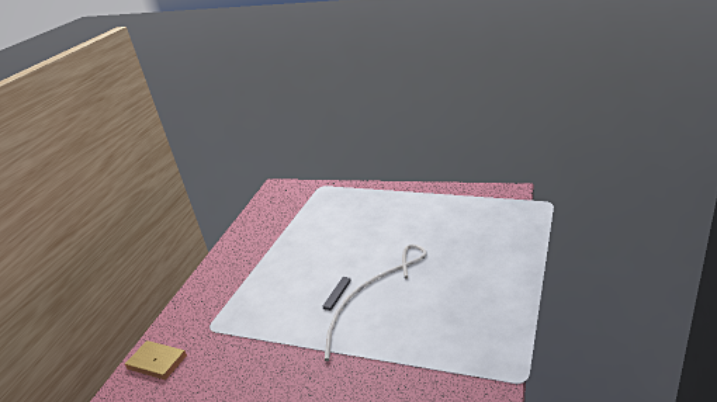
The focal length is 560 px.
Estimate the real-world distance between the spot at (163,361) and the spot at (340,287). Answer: 10 inches
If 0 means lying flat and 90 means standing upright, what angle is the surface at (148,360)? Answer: 0°
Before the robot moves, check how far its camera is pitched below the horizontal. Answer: 32°
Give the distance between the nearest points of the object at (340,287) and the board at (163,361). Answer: 7 inches
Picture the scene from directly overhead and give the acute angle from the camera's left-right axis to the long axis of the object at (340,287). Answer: 64°
